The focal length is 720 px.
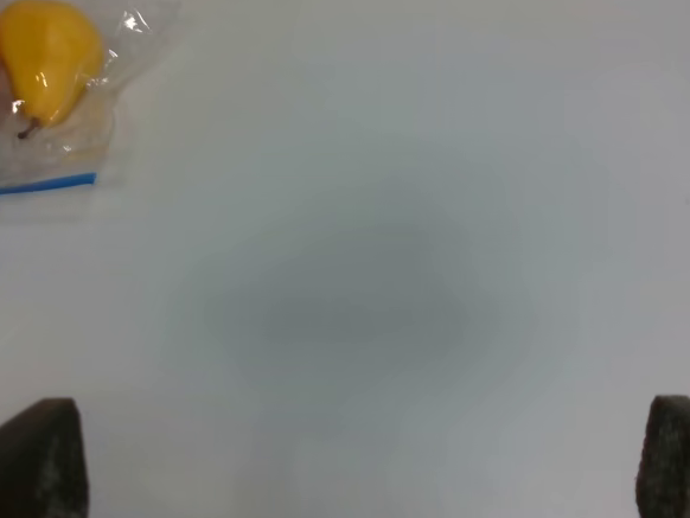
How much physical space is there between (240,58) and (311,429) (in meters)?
0.254

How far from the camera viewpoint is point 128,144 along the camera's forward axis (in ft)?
1.437

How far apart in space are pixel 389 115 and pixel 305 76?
6.2 cm

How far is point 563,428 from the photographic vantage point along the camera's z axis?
0.358 meters

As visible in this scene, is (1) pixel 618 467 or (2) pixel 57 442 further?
(1) pixel 618 467

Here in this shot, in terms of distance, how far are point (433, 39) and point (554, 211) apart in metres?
0.152

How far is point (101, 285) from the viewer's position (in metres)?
0.388

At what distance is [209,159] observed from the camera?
1.424ft

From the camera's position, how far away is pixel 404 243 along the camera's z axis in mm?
410

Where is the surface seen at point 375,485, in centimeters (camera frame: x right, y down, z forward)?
(1.4, 10.5, 33.7)

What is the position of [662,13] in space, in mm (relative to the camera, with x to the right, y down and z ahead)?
(227, -176, 525)

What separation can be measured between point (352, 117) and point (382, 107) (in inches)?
0.84

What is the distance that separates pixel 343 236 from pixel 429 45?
16.5 centimetres

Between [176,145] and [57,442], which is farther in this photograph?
[176,145]

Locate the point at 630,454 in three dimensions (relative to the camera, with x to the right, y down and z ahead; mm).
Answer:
(138, 95, 354)

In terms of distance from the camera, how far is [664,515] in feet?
0.368

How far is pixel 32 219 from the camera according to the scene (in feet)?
1.341

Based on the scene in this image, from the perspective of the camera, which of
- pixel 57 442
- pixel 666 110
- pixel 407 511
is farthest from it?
pixel 666 110

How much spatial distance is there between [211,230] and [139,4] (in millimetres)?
184

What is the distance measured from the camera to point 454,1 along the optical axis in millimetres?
515

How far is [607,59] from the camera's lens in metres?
0.495

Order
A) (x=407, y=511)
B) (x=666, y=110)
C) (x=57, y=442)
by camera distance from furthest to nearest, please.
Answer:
1. (x=666, y=110)
2. (x=407, y=511)
3. (x=57, y=442)
